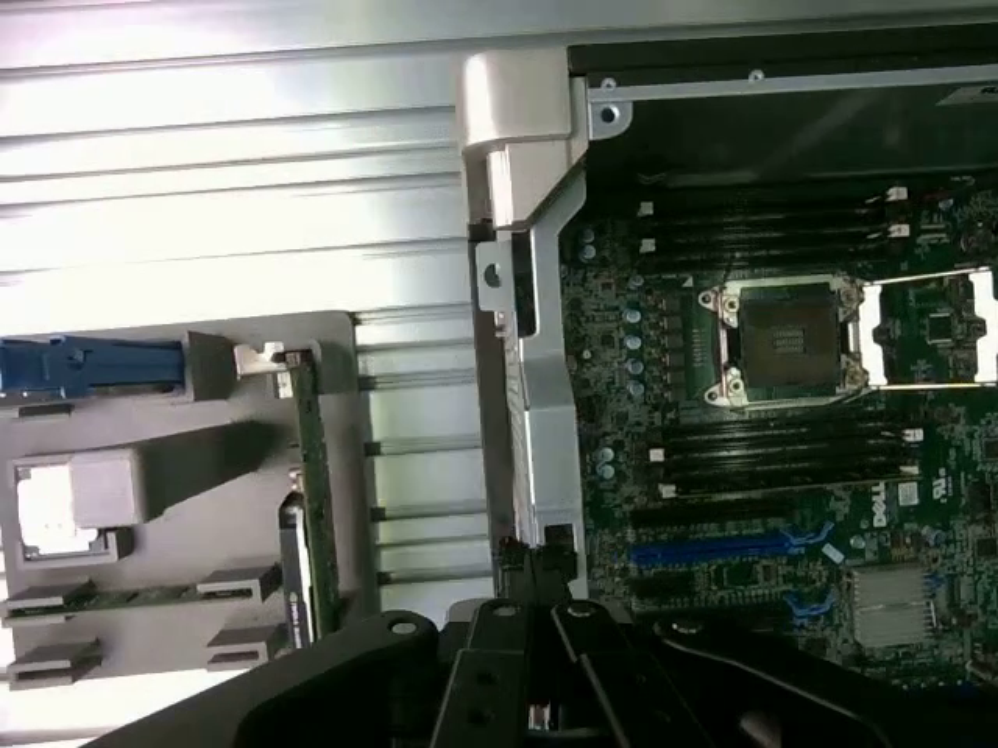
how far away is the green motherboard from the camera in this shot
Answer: 36 centimetres.
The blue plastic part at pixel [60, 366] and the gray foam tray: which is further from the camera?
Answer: The gray foam tray.
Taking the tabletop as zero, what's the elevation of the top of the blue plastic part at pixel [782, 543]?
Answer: 3 centimetres.
